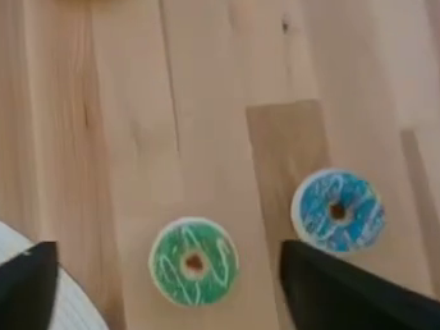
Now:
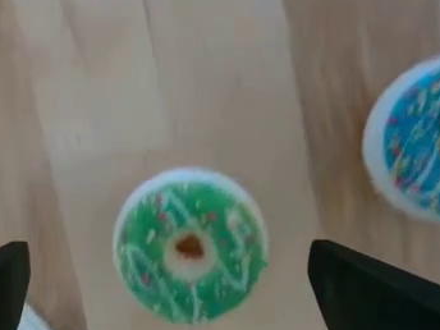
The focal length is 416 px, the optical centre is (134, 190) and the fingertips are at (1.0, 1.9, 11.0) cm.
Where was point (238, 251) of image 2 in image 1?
[223, 262]
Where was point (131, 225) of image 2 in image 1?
[163, 244]
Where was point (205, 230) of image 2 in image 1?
[204, 250]
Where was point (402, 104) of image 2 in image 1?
[307, 190]
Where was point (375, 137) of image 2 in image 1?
[296, 207]
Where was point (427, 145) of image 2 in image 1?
[320, 211]
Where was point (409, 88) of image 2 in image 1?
[311, 183]
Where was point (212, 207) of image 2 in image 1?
[209, 236]
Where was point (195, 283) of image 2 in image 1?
[197, 281]
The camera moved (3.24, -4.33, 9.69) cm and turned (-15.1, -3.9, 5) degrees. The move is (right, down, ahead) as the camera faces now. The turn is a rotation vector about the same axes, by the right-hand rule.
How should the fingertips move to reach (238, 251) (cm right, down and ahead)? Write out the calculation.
Match in image 1: (223, 262)
Lens distortion: small
Corrected for the turn = (223, 262) rotated by (15.1, 3.9, -5) degrees = (254, 143)
Parallax in y = 143 − 251 = -108 px
Pixels from centre = 143 − 190 = -47 px
Depth = (focal length × move down − pixels from centre × move ahead) / parallax = (416 × (-4.33) − (-47) × 9.69) / (-108) = (-1801.28 − (-455.43)) / (-108) = -1345.85 / (-108) = 12.5 cm
Right of the camera = (x − centre x) × depth / focal length = (238 − 134) × 12.5 / 416 = 3.1 cm
Down from the camera = (y − centre y) × depth / focal length = (251 − 190) × 12.5 / 416 = 1.8 cm
From the fingertips = (right, down, depth) − fingertips = (3.1, 1.8, 12.5) − (1.0, 1.9, 11.0) = (2.1, -0.1, 1.5) cm
If I closed now, would that point be between the fingertips? maybe
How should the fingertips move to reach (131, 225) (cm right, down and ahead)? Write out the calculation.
Match in image 1: (163, 244)
Lens distortion: small
Corrected for the turn = (163, 244) rotated by (15.1, 3.9, -5) degrees = (192, 130)
Parallax in y = 130 − 225 = -95 px
Pixels from centre = 130 − 190 = -60 px
Depth = (focal length × move down − pixels from centre × move ahead) / parallax = (416 × (-4.33) − (-60) × 9.69) / (-95) = (-1801.28 − (-581.4)) / (-95) = -1219.88 / (-95) = 12.8 cm
Right of the camera = (x − centre x) × depth / focal length = (131 − 134) × 12.8 / 416 = -0.1 cm
Down from the camera = (y − centre y) × depth / focal length = (225 − 190) × 12.8 / 416 = 1.1 cm
From the fingertips = (right, down, depth) − fingertips = (-0.1, 1.1, 12.8) − (1.0, 1.9, 11.0) = (-1.1, -0.8, 1.8) cm
If I closed now, would that point be between the fingertips? no
